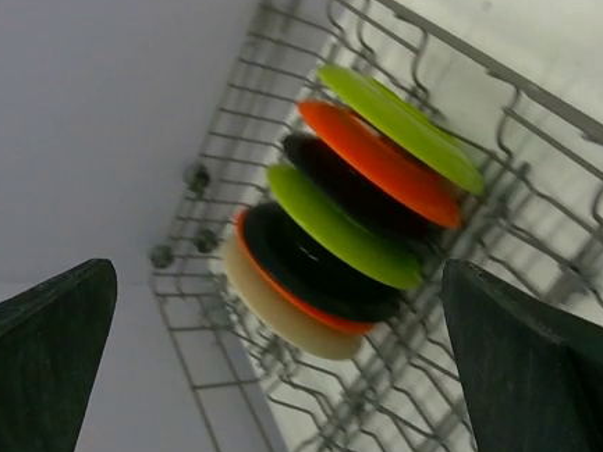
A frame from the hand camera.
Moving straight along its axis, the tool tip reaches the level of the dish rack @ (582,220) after 13.6 cm.
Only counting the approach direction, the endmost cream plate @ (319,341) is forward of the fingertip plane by 10.1 cm.
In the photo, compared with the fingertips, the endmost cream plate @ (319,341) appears lower.
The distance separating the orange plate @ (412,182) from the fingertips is 20.9 cm.
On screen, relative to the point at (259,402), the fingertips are higher.
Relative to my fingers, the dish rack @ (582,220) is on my right.
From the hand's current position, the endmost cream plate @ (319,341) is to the right.
